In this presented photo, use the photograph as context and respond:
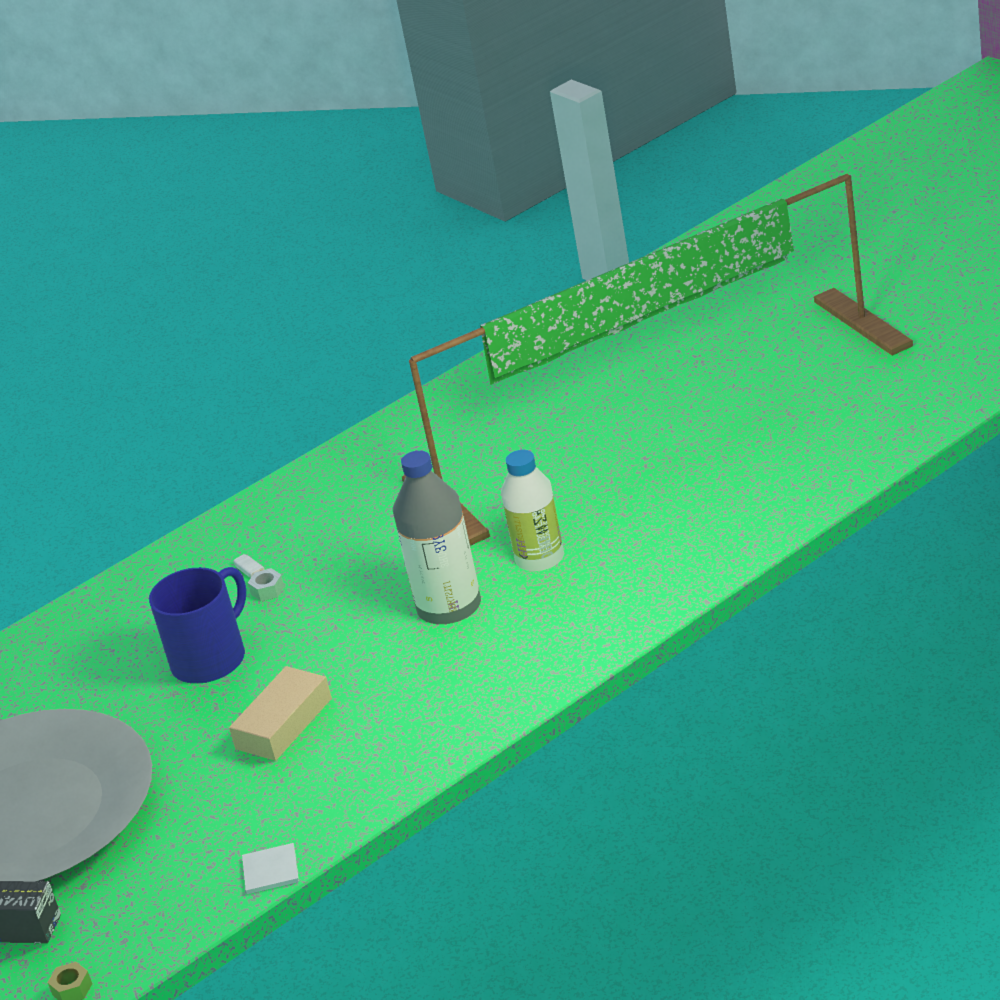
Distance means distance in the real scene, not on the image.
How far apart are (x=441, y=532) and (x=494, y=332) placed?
26.5 centimetres

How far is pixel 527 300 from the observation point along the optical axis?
4361 mm

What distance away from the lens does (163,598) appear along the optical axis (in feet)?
8.50

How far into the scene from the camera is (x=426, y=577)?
2559 mm

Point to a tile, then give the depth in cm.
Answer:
[270,868], 232.3 cm

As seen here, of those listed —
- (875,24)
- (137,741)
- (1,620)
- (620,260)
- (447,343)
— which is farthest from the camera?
(875,24)

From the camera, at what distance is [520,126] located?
454.2 centimetres

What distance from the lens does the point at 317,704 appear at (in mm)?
2502

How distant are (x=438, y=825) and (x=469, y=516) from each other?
70.0cm

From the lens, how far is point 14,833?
242.9cm

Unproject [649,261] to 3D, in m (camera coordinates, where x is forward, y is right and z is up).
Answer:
(2.730, 0.164, 0.262)

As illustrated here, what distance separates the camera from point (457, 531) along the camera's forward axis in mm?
2542

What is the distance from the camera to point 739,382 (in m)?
2.87

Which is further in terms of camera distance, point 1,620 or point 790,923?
point 1,620

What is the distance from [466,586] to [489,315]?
71.30 inches

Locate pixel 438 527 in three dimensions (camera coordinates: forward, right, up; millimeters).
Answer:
(2523, -62, -28)

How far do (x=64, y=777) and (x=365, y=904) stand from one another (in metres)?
0.79
